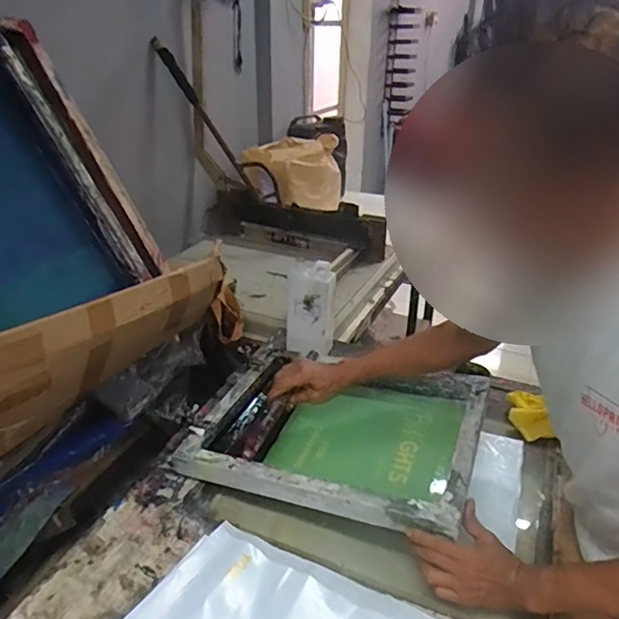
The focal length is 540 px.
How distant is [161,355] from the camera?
121.6cm

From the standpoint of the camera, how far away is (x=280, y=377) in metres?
0.91

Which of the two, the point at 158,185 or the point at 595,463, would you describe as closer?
the point at 595,463

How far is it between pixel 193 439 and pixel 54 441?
34.9cm

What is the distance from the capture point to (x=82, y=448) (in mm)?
1092

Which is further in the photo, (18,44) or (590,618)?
(18,44)

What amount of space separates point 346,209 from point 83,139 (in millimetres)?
767

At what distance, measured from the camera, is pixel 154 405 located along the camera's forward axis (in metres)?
1.17

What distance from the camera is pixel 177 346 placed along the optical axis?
121.8 cm

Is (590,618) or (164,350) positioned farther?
(164,350)

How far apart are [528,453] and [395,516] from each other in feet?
1.13

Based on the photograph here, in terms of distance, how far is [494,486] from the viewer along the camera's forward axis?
87.6 centimetres

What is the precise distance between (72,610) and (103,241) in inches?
24.84

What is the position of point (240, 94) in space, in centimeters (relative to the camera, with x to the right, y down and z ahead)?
(-24.6, -76.4, 192.7)

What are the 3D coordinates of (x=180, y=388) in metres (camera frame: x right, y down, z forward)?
(-0.287, 0.176, 1.211)

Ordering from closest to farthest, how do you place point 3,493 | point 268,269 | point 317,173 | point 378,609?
point 378,609 → point 3,493 → point 268,269 → point 317,173

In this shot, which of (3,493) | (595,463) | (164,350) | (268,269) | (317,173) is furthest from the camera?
(317,173)

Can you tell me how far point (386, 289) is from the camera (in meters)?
1.64

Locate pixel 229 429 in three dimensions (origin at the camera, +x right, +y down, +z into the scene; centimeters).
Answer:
(-14.6, 21.9, 99.3)

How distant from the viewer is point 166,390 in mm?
1191

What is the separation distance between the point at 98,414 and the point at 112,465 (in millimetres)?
108

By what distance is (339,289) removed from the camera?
4.943ft

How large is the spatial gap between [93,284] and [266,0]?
1.31 metres
